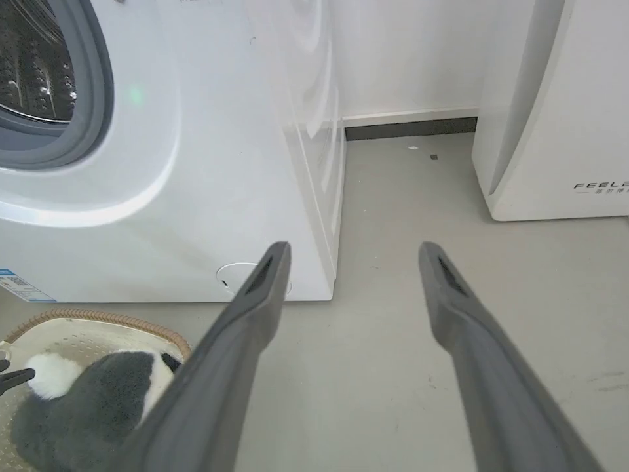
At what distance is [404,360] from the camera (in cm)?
47.5

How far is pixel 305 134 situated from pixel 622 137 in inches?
17.67

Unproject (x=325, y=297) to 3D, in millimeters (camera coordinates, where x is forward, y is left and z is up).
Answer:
(528, -19, -99)

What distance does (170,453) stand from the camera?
0.179ft

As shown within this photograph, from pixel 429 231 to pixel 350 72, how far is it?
421 millimetres

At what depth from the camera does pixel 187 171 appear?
34.9 centimetres

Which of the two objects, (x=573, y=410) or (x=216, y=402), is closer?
(x=216, y=402)

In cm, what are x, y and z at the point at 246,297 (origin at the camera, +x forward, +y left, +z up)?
(8.8, 1.8, -1.6)

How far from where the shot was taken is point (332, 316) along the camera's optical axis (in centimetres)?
54.6

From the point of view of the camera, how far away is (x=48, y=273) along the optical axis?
0.563 meters

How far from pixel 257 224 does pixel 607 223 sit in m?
0.632

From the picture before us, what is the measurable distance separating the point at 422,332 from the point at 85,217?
0.502 meters

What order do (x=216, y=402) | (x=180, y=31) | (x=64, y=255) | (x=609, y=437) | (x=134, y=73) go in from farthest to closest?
(x=64, y=255)
(x=609, y=437)
(x=134, y=73)
(x=180, y=31)
(x=216, y=402)

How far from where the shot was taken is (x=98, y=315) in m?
0.441

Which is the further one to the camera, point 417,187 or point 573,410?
point 417,187

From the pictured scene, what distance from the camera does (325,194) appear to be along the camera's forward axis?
1.695 ft

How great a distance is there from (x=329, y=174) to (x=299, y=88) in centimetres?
19.6

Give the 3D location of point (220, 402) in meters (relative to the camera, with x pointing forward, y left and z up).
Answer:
(0.063, 0.018, -0.032)

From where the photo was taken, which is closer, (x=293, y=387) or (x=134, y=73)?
(x=134, y=73)

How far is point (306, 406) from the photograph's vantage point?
0.462 meters

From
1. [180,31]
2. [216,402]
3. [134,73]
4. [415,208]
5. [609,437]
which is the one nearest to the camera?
[216,402]

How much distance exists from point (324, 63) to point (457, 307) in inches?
22.39

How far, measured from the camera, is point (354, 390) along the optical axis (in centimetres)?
46.2
